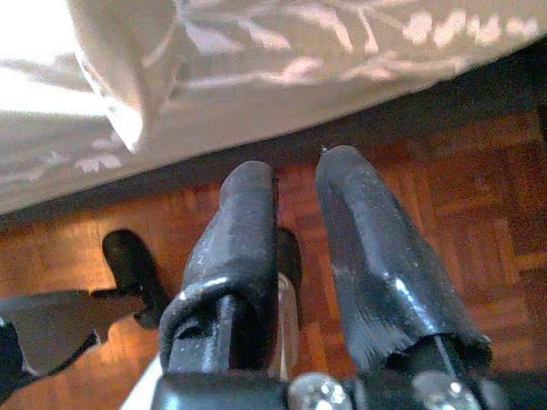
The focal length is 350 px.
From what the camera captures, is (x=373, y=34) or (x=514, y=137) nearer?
(x=373, y=34)

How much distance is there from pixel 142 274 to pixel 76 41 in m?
0.58

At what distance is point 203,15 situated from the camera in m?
0.21

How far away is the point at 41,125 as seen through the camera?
25.7 cm

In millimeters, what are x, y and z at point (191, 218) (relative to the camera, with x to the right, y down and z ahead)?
(-159, 32, 683)

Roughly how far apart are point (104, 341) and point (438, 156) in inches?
25.90

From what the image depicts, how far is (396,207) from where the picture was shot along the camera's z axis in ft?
0.22

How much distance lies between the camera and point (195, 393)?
48mm

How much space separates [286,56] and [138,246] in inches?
21.64

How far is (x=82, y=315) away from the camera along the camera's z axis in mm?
461

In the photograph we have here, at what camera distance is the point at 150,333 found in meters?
0.70

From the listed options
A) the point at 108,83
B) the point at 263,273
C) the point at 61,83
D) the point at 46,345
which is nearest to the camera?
the point at 263,273

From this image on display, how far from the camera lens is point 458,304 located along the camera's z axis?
2.42 inches

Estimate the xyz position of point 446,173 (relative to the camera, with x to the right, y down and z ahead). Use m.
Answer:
(0.345, -0.056, 0.661)

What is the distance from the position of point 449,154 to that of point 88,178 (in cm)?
62.6

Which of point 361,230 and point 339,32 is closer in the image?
point 361,230

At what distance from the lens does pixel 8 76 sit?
217mm

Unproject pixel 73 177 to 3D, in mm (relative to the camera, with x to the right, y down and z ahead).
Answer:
(-225, -29, 387)

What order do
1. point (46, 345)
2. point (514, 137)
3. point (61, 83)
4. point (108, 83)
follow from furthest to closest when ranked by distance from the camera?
1. point (514, 137)
2. point (46, 345)
3. point (61, 83)
4. point (108, 83)

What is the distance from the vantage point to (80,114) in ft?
0.82

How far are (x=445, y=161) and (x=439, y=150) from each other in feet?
0.08

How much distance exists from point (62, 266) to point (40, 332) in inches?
13.44

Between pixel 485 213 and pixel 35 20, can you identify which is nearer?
pixel 35 20
